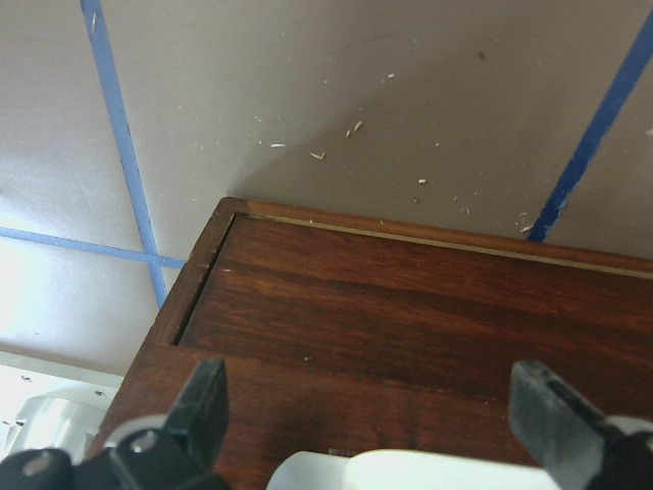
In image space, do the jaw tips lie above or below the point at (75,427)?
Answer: above
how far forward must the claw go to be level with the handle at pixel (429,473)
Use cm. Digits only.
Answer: 1.3
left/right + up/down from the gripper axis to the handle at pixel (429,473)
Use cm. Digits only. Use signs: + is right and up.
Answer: 2.4, -5.3
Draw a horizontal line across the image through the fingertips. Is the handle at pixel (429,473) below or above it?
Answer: below
